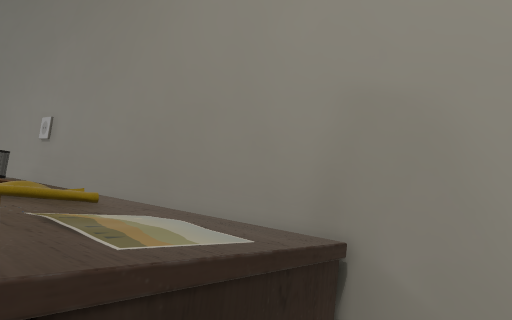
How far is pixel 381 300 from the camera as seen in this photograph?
1.512 ft

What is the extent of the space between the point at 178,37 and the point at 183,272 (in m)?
0.717

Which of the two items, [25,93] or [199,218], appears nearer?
[199,218]

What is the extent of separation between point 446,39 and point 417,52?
0.123ft

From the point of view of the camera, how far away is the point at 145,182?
0.833m

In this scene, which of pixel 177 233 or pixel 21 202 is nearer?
pixel 177 233

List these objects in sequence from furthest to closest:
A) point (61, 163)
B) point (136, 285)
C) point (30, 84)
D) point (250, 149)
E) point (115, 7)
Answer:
point (30, 84)
point (61, 163)
point (115, 7)
point (250, 149)
point (136, 285)

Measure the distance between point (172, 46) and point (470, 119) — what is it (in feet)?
2.221

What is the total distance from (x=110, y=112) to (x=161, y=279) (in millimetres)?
865

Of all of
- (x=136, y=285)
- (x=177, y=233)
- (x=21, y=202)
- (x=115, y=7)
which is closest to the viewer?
(x=136, y=285)

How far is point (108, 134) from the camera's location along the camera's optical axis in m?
0.978

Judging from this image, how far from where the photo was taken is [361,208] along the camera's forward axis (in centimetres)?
49.6

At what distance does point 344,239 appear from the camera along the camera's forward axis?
505 millimetres

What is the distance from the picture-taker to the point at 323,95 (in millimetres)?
563

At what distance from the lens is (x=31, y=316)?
0.565 feet

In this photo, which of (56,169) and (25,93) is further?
(25,93)

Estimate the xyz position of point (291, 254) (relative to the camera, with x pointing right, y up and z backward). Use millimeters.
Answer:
(38, -101, -364)

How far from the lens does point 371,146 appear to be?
0.501 m

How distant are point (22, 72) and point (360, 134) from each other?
1.620 m

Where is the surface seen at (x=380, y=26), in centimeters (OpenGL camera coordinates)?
(19.0, 20.4, -52.0)

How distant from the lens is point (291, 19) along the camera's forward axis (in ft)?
2.060

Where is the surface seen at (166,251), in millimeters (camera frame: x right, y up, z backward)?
(-72, -73, -272)

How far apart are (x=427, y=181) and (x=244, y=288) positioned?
0.285 m
